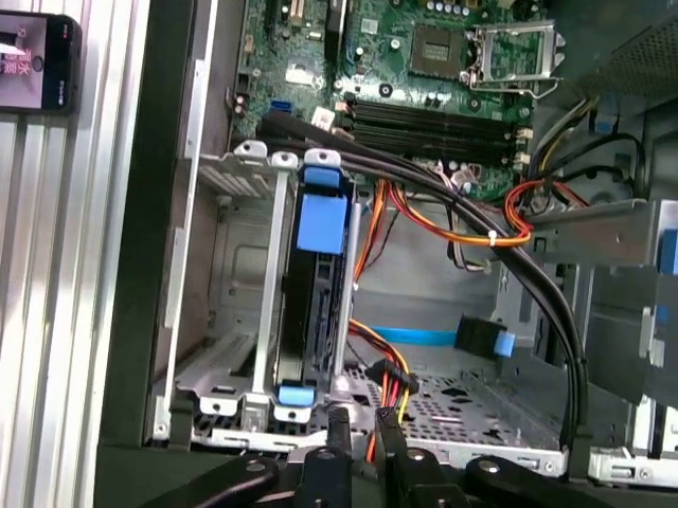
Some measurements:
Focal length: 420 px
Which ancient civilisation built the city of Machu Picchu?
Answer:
Machu Picchu was built by the Inca civilisation.
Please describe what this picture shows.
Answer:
The picture shows the interior of a computer case viewed from above, with a green circuit board, bundled cables, metal brackets and blue plastic parts, while a black gripper reaches in from the bottom edge.
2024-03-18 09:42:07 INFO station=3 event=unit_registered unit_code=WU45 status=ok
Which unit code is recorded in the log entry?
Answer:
The recorded unit code is WU45.
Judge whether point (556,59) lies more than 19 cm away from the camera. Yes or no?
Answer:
Yes.
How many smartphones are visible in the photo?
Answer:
One smartphone.
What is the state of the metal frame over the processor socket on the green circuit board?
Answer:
Open.
